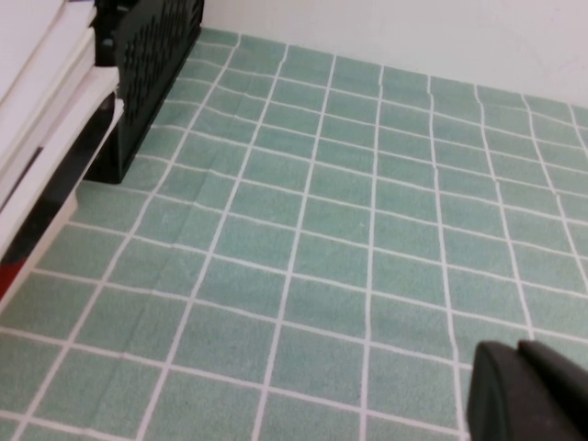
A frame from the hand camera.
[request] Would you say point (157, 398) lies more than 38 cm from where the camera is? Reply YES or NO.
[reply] NO
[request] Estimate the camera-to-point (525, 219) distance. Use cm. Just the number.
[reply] 38.7
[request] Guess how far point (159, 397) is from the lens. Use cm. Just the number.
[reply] 24.0
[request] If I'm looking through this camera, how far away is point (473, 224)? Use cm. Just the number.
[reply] 37.1
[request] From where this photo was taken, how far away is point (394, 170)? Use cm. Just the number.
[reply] 40.1
